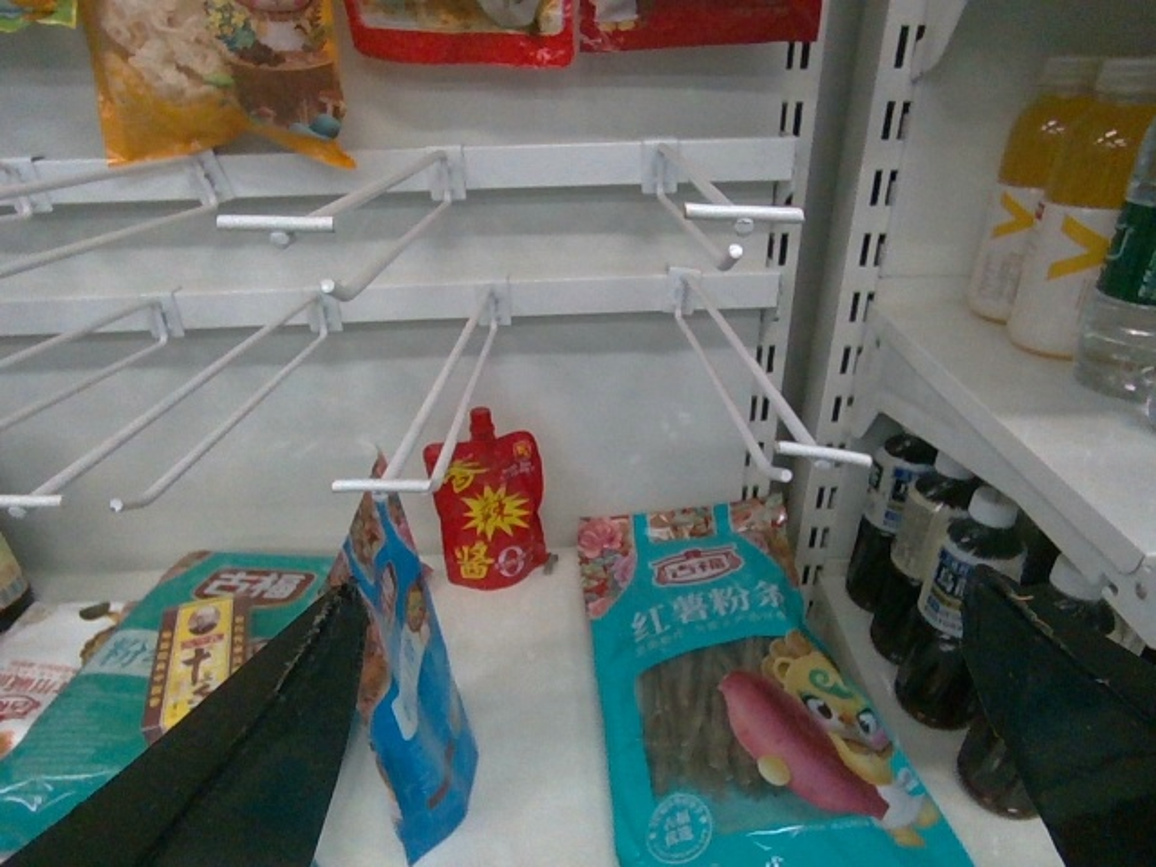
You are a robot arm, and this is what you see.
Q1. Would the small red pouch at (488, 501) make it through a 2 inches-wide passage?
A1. No

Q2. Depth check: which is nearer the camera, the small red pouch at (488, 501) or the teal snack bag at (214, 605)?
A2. teal snack bag

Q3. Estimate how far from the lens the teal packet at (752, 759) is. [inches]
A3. 18.0

